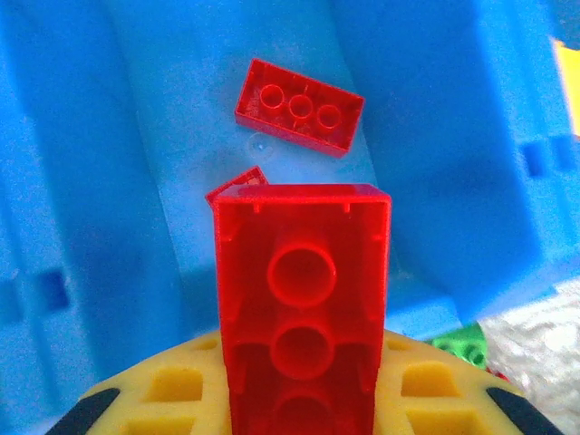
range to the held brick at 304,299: 6.2 cm
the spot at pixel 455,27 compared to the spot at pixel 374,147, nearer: the spot at pixel 455,27
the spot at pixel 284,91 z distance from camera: 19.3 cm
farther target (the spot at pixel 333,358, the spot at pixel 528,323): the spot at pixel 528,323
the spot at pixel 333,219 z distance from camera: 6.1 cm
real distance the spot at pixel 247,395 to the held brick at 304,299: 1.9 cm
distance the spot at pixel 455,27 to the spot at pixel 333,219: 10.1 cm
